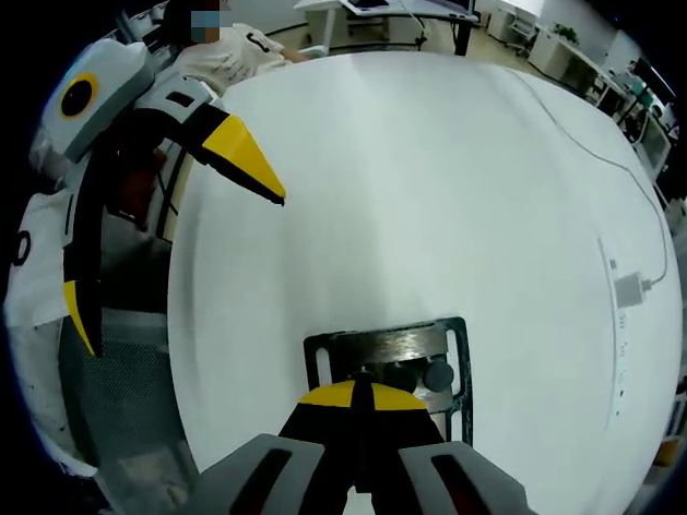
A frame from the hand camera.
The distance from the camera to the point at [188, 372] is 19.5 centimeters.
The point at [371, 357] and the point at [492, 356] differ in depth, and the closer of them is the point at [371, 357].
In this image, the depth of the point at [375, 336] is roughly 14.4 centimeters.
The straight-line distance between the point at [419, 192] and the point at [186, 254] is 27.6 centimeters.
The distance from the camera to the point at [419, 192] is 21.8 centimeters.
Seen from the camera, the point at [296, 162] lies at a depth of 25.0 centimeters.
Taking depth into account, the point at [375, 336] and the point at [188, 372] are 21.7 centimeters apart.
